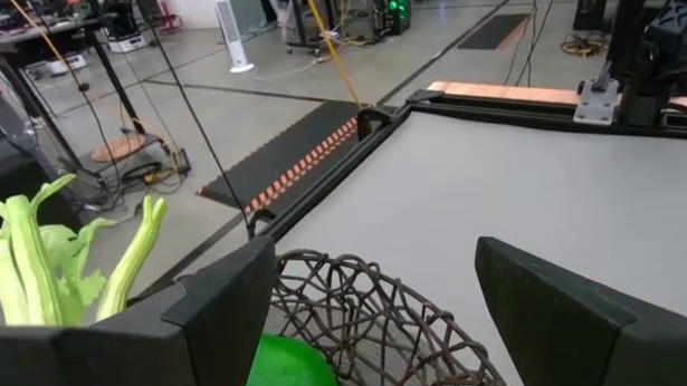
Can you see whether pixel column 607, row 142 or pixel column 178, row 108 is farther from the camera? My answer is pixel column 178, row 108.
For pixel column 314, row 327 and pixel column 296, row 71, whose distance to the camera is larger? Pixel column 296, row 71.
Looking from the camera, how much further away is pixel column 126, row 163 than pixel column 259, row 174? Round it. 0.4 m behind.
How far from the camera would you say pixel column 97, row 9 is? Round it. Its depth is about 2.3 m.
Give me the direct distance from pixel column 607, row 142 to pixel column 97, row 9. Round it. About 2.8 m, straight-line.
